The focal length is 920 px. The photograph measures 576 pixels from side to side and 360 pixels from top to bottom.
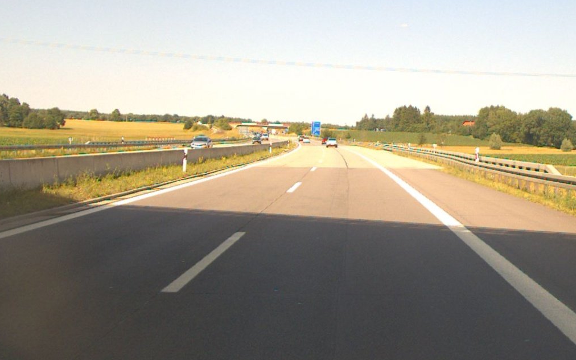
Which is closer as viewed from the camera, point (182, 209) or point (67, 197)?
point (182, 209)

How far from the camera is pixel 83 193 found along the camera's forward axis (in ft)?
79.6

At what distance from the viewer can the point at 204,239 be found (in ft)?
47.7

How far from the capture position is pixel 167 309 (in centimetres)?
855

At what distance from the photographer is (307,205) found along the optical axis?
21.5 meters

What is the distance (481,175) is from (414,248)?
82.8 ft

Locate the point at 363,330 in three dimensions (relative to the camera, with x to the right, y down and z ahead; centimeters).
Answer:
(61, 116, 750)

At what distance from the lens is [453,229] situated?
15828 mm

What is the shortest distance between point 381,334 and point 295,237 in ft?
23.9

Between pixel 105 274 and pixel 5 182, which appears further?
pixel 5 182

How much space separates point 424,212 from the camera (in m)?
19.7

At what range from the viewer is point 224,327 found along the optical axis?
25.4 ft

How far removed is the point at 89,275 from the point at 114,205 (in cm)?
1142

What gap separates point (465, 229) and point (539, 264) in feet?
15.1

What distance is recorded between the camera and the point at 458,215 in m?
18.9

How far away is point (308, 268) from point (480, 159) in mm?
28964

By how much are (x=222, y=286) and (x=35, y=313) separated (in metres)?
2.05

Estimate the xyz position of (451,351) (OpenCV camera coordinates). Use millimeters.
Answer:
(1208, 1204, 6751)

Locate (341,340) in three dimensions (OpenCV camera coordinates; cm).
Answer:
(42, 118, 717)

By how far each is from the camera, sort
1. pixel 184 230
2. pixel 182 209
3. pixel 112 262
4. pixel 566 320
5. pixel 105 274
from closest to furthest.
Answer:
pixel 566 320 → pixel 105 274 → pixel 112 262 → pixel 184 230 → pixel 182 209

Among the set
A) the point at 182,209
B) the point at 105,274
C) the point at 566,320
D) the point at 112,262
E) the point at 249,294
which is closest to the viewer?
the point at 566,320

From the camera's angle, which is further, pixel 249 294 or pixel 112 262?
pixel 112 262

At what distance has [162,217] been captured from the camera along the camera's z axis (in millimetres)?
18592
